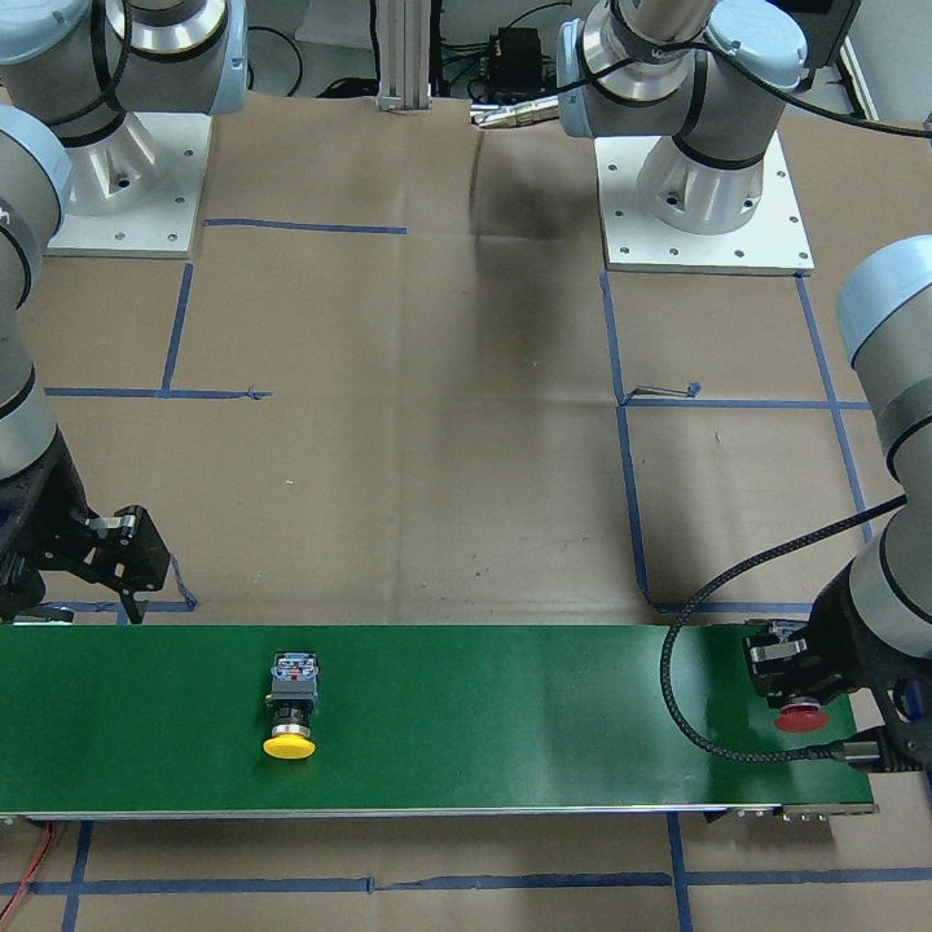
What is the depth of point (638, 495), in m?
0.933
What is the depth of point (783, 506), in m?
0.933
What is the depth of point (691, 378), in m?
1.003
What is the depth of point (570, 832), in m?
0.765
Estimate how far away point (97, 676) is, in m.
0.741
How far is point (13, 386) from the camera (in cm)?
47.9
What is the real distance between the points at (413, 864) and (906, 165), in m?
1.075
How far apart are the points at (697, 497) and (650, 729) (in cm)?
28.2
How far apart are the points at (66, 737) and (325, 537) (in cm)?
28.6
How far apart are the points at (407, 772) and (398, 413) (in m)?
0.389
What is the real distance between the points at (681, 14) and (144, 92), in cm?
54.3
